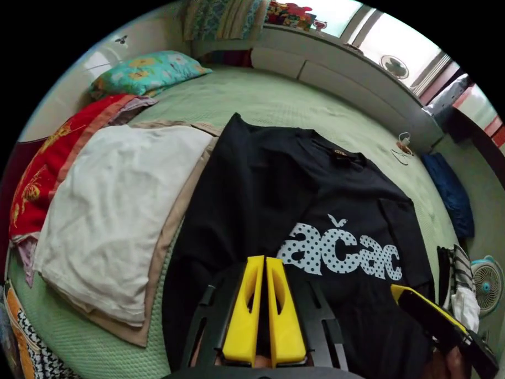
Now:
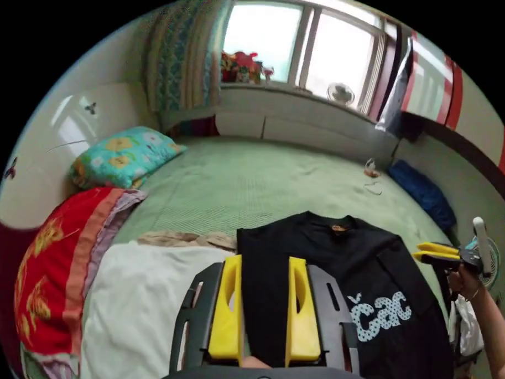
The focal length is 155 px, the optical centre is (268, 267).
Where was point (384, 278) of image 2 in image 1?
[381, 222]
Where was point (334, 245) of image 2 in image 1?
[331, 167]
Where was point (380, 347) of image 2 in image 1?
[352, 290]
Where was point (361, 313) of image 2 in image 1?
[339, 239]
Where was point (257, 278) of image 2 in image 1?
[226, 158]
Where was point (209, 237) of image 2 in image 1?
[195, 123]
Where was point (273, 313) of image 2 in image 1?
[228, 193]
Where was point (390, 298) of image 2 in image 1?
[381, 246]
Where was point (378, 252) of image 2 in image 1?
[381, 197]
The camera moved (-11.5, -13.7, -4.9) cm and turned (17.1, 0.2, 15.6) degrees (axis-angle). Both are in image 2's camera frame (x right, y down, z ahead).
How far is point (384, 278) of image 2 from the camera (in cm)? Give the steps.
In image 1: (381, 222)
Lens distortion: too large to triangulate
Estimated depth ≈ 46.6 cm
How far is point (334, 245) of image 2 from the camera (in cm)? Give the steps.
In image 1: (331, 167)
Lens distortion: too large to triangulate
Estimated depth ≈ 50.2 cm
